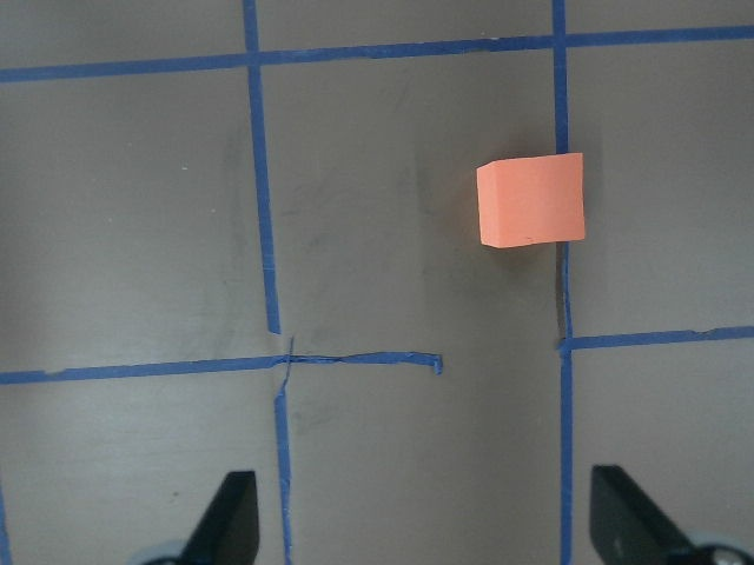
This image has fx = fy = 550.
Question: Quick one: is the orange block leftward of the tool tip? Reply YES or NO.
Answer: NO

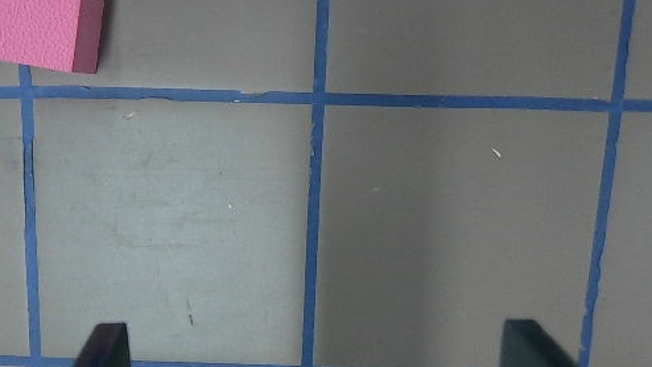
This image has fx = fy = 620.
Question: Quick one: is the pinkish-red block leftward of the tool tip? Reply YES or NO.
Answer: YES

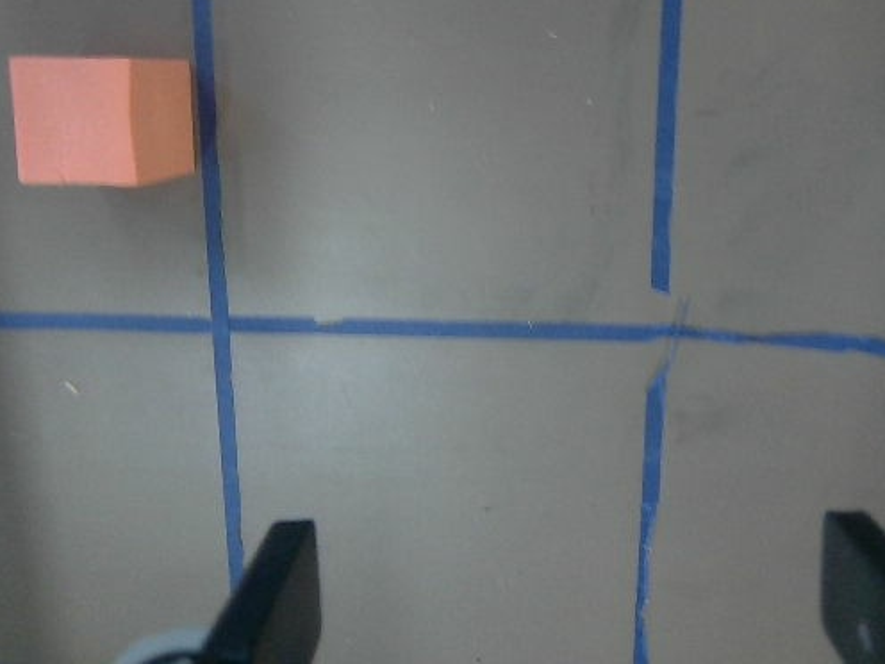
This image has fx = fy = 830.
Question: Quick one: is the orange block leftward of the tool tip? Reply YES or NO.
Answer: YES

